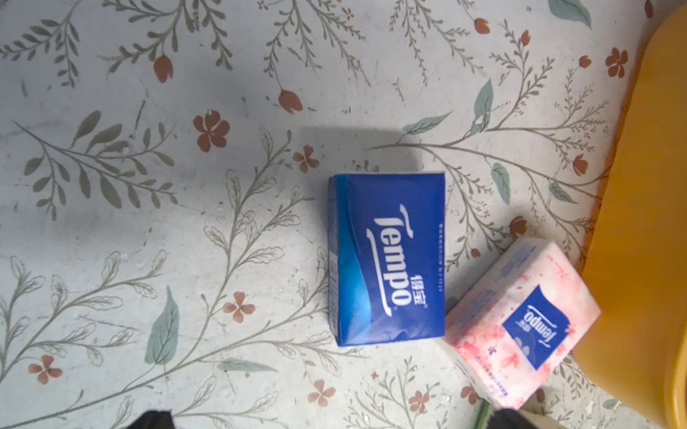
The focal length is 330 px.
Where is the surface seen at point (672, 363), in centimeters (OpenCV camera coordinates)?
(13.9, 6.0, 14.6)

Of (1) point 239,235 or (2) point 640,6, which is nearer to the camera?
(1) point 239,235

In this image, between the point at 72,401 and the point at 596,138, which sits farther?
the point at 596,138

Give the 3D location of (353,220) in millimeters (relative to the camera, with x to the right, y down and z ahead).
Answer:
(4, 3, 145)

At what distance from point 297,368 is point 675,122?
0.222 m

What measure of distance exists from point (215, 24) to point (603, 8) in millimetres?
216

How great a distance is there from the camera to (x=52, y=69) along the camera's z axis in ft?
0.448

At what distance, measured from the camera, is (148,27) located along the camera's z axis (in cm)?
14.6

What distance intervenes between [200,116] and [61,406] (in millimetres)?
139

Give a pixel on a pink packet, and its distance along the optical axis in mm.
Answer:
(521,317), 168 mm

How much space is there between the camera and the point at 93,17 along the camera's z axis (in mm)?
140

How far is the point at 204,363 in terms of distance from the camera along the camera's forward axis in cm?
15.6

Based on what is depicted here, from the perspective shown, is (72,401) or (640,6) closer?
(72,401)

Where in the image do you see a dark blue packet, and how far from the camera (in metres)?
(388, 259), 0.149 metres

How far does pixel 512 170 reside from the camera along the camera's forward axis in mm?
198

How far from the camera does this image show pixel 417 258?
6.03 inches

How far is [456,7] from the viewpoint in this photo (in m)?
0.185

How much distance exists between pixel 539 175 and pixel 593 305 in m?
0.072

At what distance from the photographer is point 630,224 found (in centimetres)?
18.6
